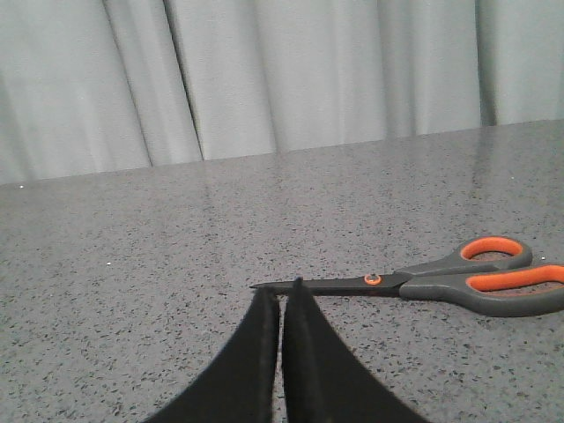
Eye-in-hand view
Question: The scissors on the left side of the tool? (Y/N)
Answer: N.

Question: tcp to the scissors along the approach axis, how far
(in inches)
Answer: Around 5.2 in.

